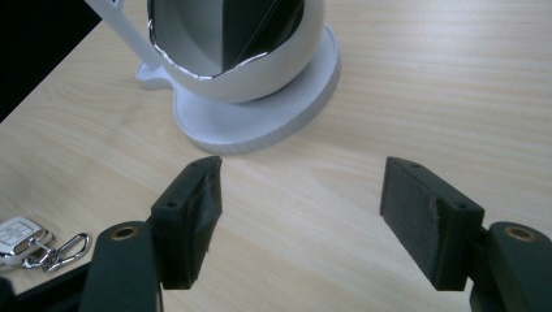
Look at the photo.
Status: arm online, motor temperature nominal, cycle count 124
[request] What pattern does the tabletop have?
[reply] The tabletop has a light wood grain pattern.
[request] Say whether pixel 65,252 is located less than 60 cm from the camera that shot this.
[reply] yes
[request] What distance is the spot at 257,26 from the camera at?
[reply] 18.1 cm
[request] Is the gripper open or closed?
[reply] It is open
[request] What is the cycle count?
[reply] 124 cycles
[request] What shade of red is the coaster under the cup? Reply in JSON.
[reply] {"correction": "the coaster is not red", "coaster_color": "light grey"}
